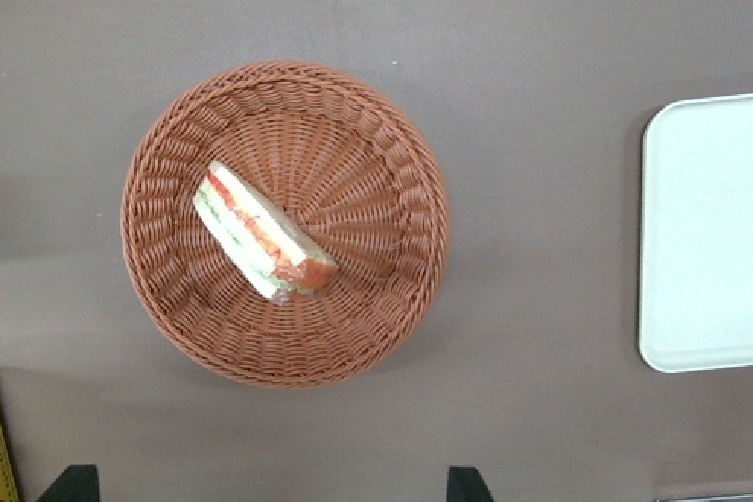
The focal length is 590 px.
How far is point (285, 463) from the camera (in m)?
0.641
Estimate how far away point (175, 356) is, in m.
0.615
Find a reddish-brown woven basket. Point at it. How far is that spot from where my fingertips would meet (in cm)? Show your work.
Where the fingertips would meet: at (278, 475), depth ≈ 16.3 cm
Reddish-brown woven basket: at (303, 130), depth ≈ 54.6 cm
Ahead = object depth − fingertip depth = 54.6 − 16.3 = 38.3 cm
Right of the fingertips ≈ -0.5 cm
Down from the fingertips ≈ -19.7 cm
Straight-line distance = √(ahead² + right² + down²) = √(38.3² + (-0.5)² + (-19.7)²) = 43.1 cm
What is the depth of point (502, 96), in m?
0.546
